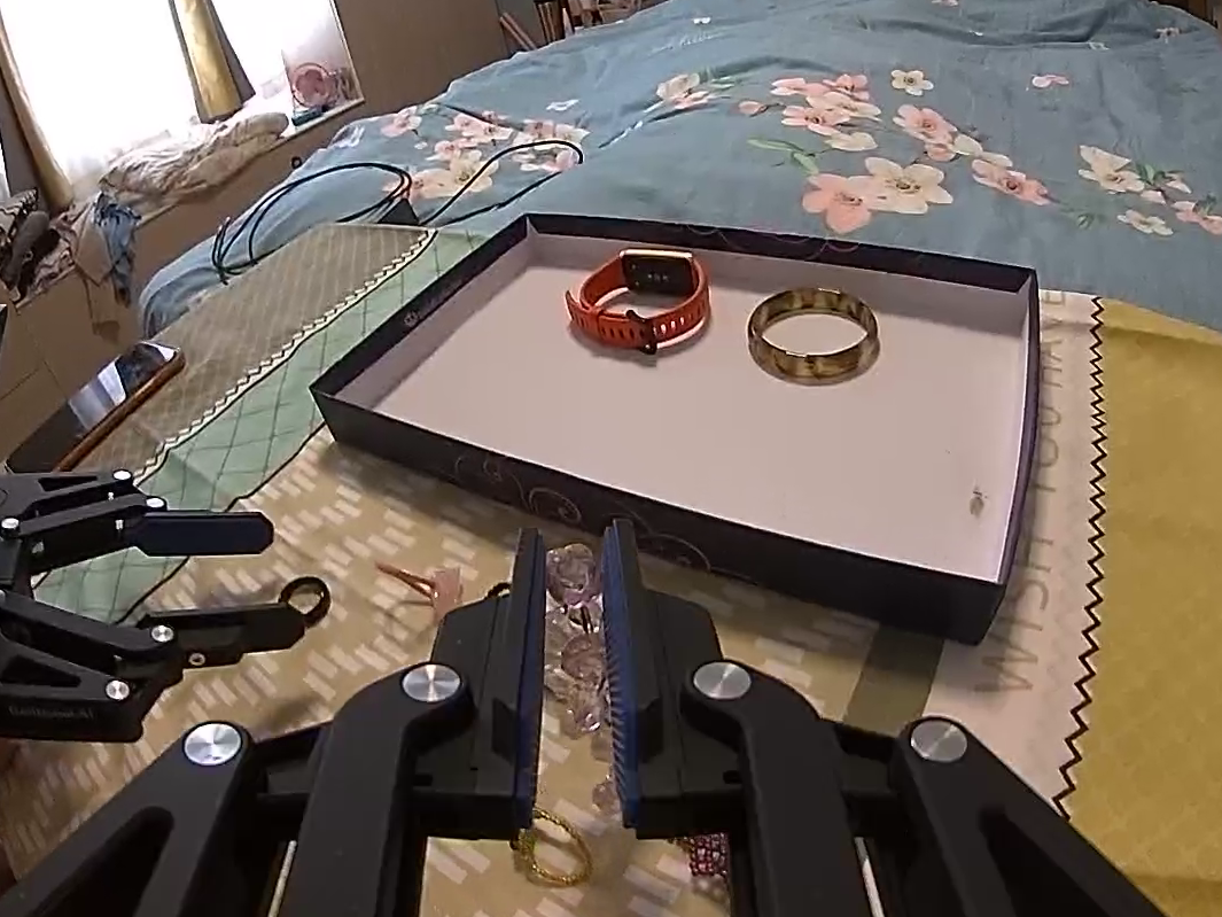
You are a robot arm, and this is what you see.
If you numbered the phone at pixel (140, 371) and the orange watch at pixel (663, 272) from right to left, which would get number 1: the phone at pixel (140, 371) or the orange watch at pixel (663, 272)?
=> the orange watch
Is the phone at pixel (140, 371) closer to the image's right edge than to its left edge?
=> no
